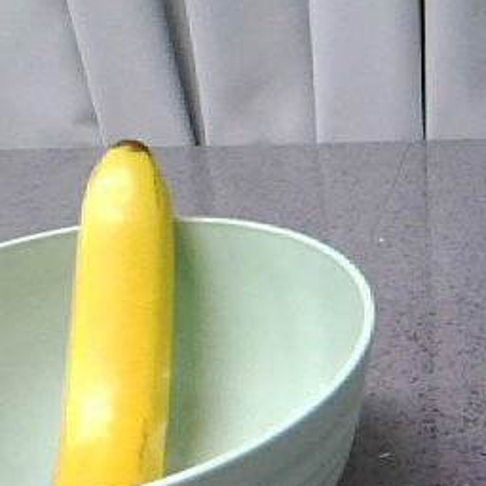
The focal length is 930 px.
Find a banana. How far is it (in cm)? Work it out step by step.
Location: (120, 338)
Edge pixels: (71, 319), (171, 329)
Apparent size = √((171 - 71)² + (329 - 319)²) = 100 px
Physical size ≈ 3.8 cm
Depth = focal length × physical size / apparent size = 930 × 3.8 / 100 = 35.3 cm
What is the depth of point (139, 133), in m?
0.826
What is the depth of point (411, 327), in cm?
50.3
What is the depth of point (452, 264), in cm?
56.7
